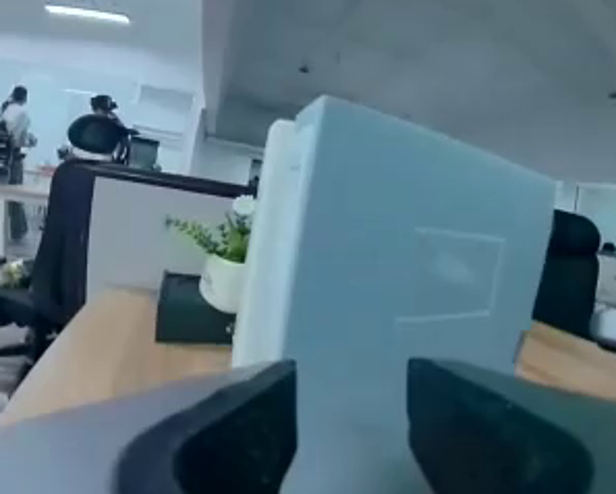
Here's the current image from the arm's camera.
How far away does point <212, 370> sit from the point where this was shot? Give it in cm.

43.5

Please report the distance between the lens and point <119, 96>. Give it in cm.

414.8

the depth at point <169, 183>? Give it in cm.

65.1

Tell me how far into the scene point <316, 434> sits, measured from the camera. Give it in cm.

19.2

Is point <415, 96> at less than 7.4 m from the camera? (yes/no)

Yes.

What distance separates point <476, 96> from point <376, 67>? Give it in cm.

179.0

